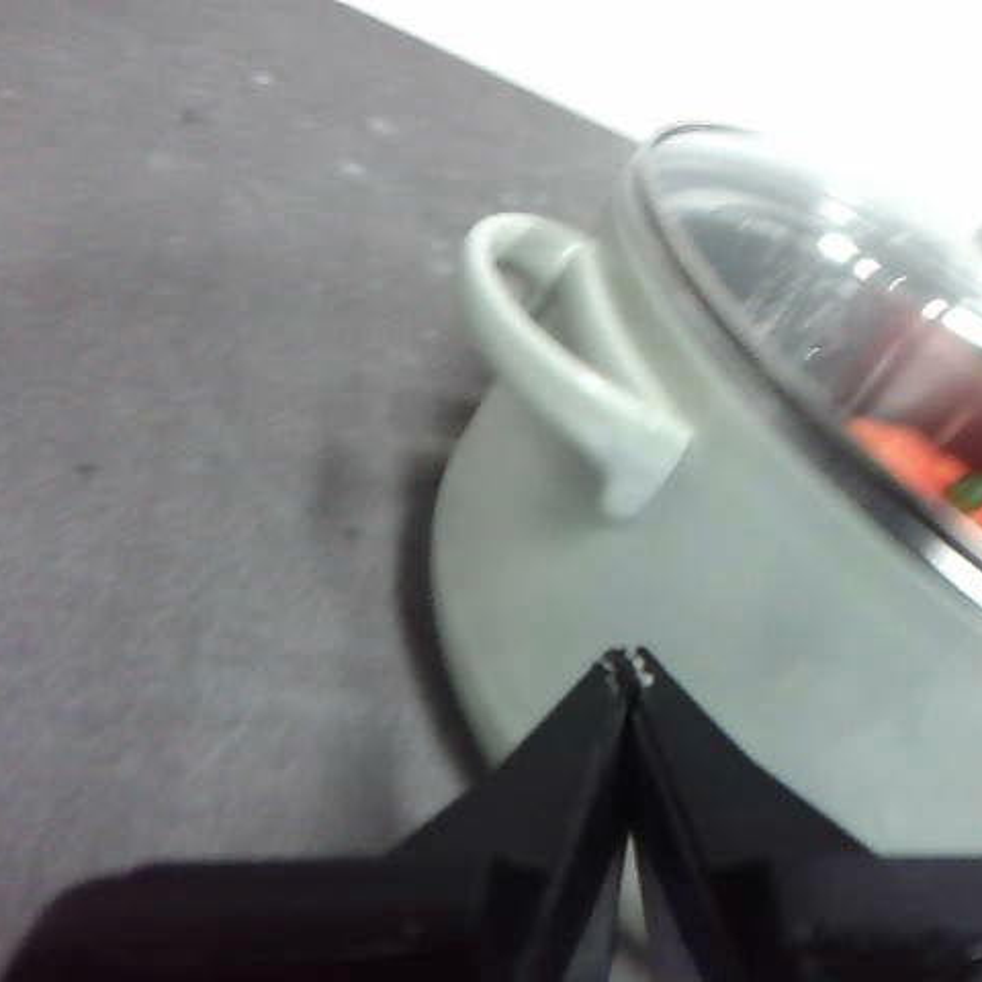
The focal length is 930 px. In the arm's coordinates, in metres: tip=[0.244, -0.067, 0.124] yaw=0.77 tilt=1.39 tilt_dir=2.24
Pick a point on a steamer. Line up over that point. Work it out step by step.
Steamer: pixel (735, 594)
Going straight down, the gripper lands: below the image
Error right in the image ≈ 0.029 m
Error up in the image ≈ 0.047 m
Image right, in the arm's axes = (cos(yaw), sin(yaw)) = (cos(0.77), sin(0.77)) = (0.718, 0.696)
Image up, in the arm's axes = (-sin(yaw), cos(yaw)) = (-0.696, 0.718)
Move = error right × image right + error up × image up = 0.029 × (0.718, 0.696) + 0.047 × (-0.696, 0.718) = (-0.012, 0.054) m
Goal = tip + move = (0.244, -0.067) + (-0.012, 0.054) = (0.232, -0.013) m
Length of the move = √((-0.012)² + 0.054²) = 0.055 m
Already lined up (within 0.02 m)? 0.055 ≥ 0.02, so no
